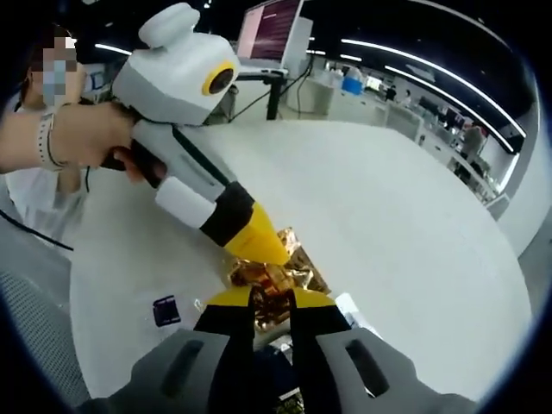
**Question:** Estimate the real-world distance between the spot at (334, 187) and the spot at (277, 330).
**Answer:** 20.0 centimeters

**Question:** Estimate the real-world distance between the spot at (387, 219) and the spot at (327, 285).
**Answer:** 14.3 centimeters

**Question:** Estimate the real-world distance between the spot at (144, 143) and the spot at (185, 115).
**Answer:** 3.8 centimeters

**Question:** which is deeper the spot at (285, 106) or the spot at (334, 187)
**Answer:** The spot at (285, 106)

